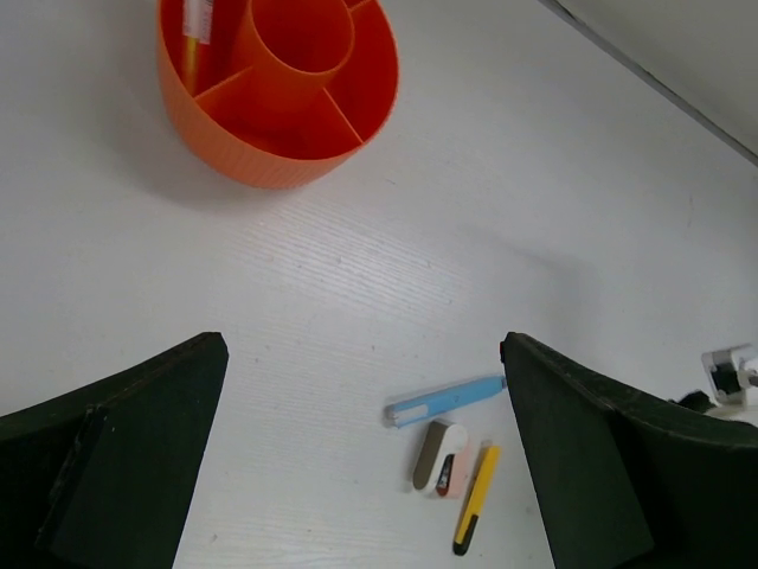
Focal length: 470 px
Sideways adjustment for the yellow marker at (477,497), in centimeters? 9.4 cm right
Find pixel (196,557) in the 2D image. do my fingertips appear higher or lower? higher
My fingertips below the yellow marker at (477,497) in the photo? no
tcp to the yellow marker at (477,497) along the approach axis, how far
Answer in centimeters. 3.9 cm
